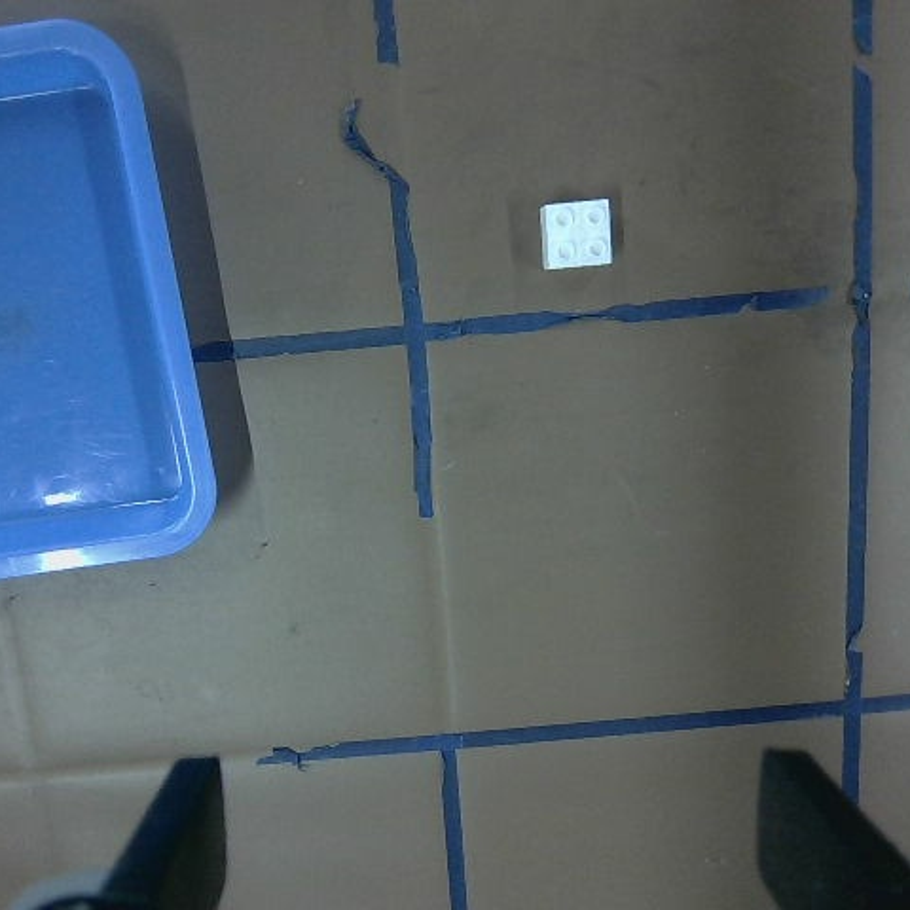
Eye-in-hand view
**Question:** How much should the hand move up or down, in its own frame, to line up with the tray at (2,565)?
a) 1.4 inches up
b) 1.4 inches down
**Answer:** b) 1.4 inches down

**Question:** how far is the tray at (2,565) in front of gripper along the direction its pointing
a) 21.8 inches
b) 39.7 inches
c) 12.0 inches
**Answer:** c) 12.0 inches

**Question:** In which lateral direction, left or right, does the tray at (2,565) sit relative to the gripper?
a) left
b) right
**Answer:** a) left

